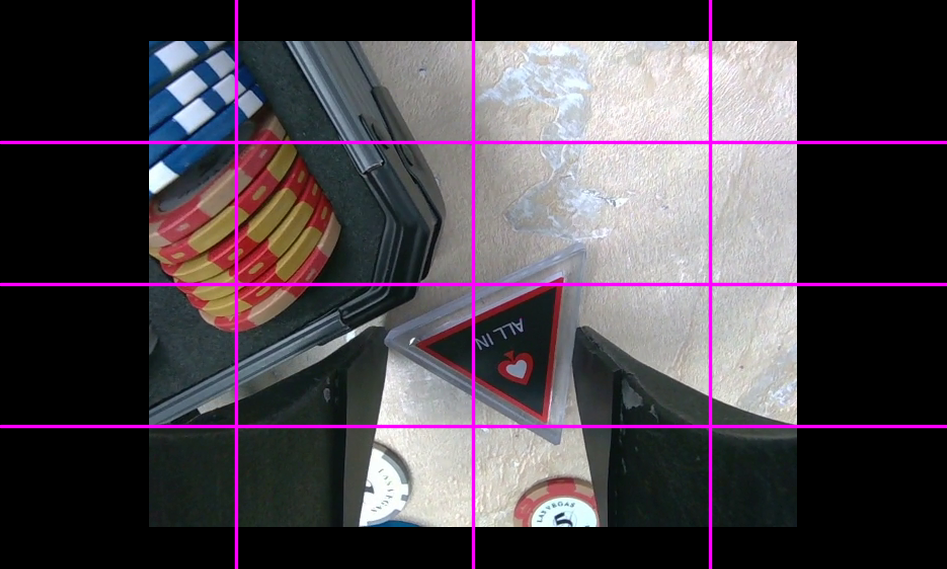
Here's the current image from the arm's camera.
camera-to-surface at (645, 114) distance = 13.0 cm.
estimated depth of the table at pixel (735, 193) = 13.5 cm.
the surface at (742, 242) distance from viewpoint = 13.9 cm.
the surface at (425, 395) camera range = 16.2 cm.
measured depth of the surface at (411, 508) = 17.8 cm.
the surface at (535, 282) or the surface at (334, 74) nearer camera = The surface at (334, 74).
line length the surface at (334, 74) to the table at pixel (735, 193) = 12.0 cm.
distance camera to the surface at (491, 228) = 14.3 cm.
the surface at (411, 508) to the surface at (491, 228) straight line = 11.9 cm.
